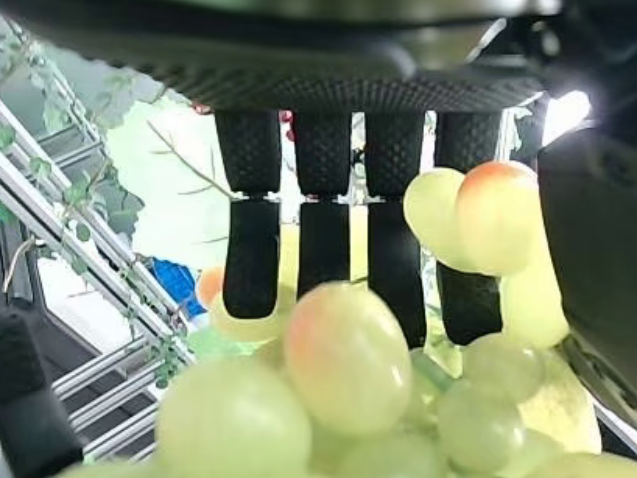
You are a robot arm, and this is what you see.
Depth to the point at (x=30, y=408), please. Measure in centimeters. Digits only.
13.8
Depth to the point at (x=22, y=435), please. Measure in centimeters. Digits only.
13.3
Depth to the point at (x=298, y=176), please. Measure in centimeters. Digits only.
12.9
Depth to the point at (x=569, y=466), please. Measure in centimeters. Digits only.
8.3
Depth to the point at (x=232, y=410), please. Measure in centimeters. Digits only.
7.8
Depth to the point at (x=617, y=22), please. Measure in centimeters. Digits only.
5.2
